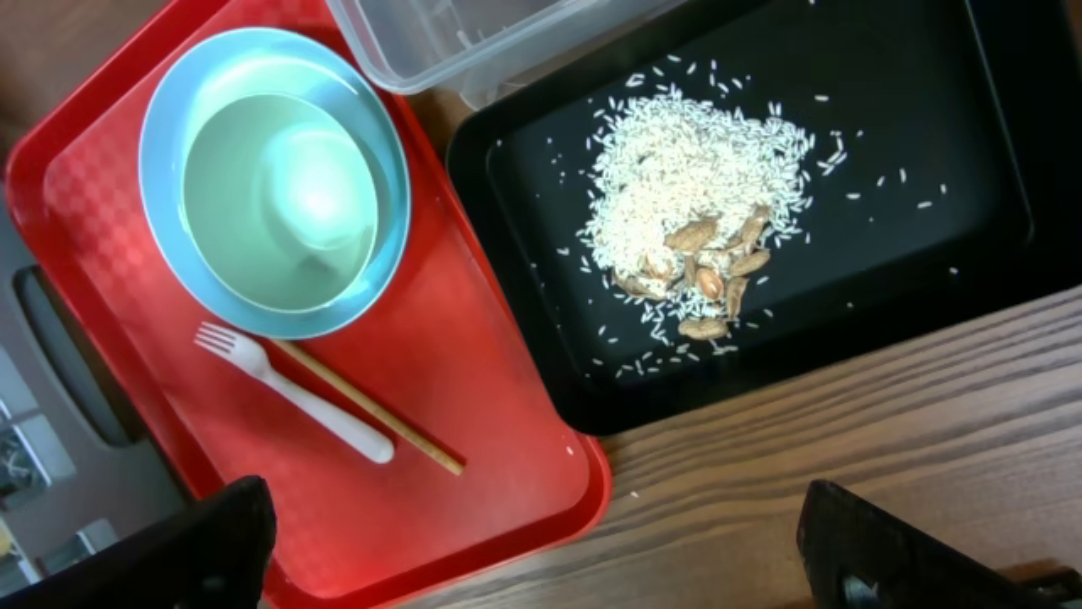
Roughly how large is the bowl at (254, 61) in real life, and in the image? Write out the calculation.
Physical size ≈ 18.5 cm
Edges: (203, 41), (345, 324)
Size in pixels = sqrt((345 - 203)^2 + (324 - 41)^2) = 317 px
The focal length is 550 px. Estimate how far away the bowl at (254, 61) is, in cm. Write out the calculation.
Distance from the camera = focal length * physical size / size in pixels = 550 * 18.5 / 317 = 32.1 cm
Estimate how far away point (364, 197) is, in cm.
33.2
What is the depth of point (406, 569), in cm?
40.4
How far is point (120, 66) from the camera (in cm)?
34.2
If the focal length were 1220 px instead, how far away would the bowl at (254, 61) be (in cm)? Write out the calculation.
Distance from the camera = focal length * physical size / size in pixels = 1220 * 18.5 / 317 = 71.2 cm
